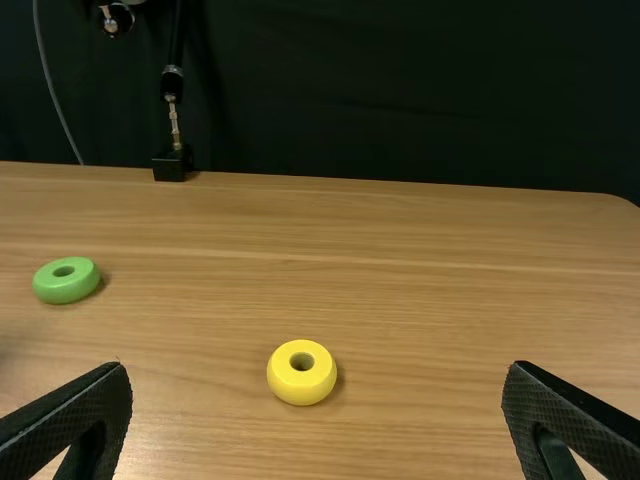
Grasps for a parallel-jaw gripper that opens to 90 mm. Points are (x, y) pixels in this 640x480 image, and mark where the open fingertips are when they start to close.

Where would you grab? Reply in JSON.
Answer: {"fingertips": [[22, 300], [112, 272]]}

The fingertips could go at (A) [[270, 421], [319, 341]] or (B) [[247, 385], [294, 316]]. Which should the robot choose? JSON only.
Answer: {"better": "A", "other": "slips"}

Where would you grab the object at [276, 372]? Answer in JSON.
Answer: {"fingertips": [[252, 377], [351, 381]]}

